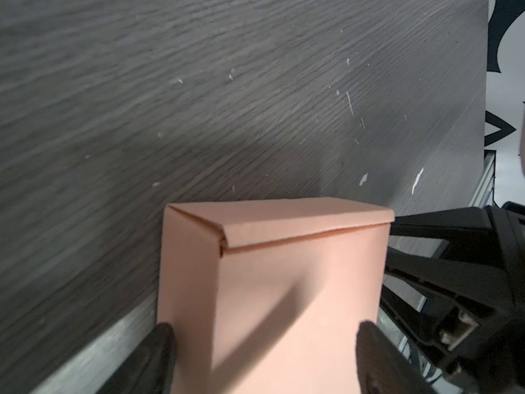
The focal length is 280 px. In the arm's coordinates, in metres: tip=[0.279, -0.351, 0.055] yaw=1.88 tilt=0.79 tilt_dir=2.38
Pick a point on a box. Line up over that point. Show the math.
Box: at (285, 288)
Spot straight below the gripper: (260, 342)
Gap right in the picture ≈ 0.010 m
Gap up in the picture ≈ 0.015 m
Picture right, in the arm's axes = (cos(yaw), sin(yaw)) = (cos(1.88), sin(1.88)) = (-0.304, 0.953)
Picture up, in the arm's axes = (-sin(yaw), cos(yaw)) = (-0.953, -0.304)
Move = gap right × picture right + gap up × picture up = 0.010 × (-0.304, 0.953) + 0.015 × (-0.953, -0.304) = (-0.017, 0.005) m
Target = tip + move = (0.279, -0.351) + (-0.017, 0.005) = (0.262, -0.346) m
Distance to move = √((-0.017)² + 0.005²) = 0.018 m
Lined up already (within 0.02 m)? 0.018 < 0.02, so yes
